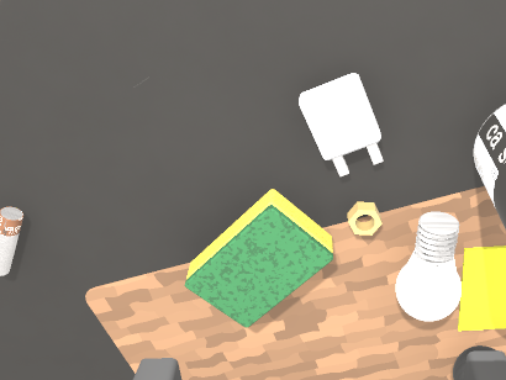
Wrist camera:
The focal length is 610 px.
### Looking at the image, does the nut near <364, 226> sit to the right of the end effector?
Yes.

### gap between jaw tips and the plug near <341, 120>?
Approximately 24.5 centimetres.

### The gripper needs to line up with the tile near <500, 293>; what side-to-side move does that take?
Right by 13.3 centimetres.

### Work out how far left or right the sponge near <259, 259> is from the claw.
Left by 3.6 centimetres.

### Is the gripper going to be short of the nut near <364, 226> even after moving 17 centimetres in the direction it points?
Yes.

